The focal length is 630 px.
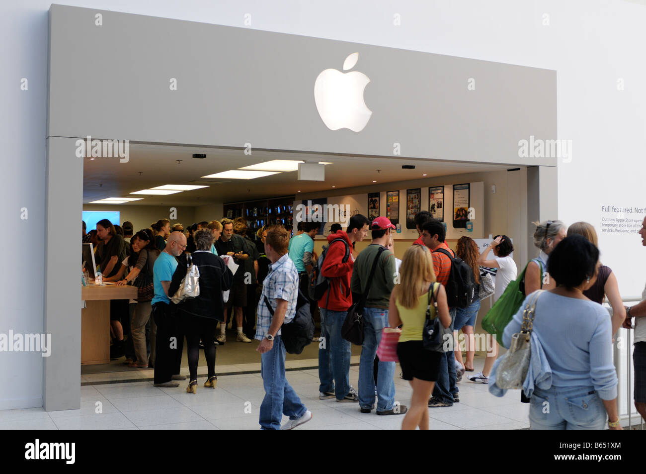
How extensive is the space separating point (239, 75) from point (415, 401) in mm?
3547

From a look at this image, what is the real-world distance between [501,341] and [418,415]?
737 mm

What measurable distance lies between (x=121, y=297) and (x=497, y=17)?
5.41 m

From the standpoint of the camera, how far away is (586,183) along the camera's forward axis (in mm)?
7930

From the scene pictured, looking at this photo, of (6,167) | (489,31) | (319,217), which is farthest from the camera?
(319,217)

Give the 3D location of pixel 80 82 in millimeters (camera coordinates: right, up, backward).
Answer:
(-2033, 1294, -5316)

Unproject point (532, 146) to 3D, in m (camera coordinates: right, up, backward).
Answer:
(2.46, 1.06, -7.45)

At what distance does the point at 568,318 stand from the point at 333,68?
4347 mm

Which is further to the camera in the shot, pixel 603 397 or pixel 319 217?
pixel 319 217

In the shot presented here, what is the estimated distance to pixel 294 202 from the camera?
13.6m

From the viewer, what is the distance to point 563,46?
313 inches

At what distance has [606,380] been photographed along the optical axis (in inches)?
100

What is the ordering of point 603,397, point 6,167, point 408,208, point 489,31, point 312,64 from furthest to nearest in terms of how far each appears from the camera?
point 408,208, point 489,31, point 312,64, point 6,167, point 603,397

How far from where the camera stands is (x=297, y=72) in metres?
6.19

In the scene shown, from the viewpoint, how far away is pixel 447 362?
559 centimetres

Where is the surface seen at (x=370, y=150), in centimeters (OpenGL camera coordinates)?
(50, 90, -659)

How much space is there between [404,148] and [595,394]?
14.5 ft

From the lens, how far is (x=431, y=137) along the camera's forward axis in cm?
688

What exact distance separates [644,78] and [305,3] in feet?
16.2

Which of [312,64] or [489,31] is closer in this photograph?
[312,64]

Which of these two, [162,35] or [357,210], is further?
[357,210]

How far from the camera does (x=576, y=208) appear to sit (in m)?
7.86

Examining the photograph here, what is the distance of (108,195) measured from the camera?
14.0 metres
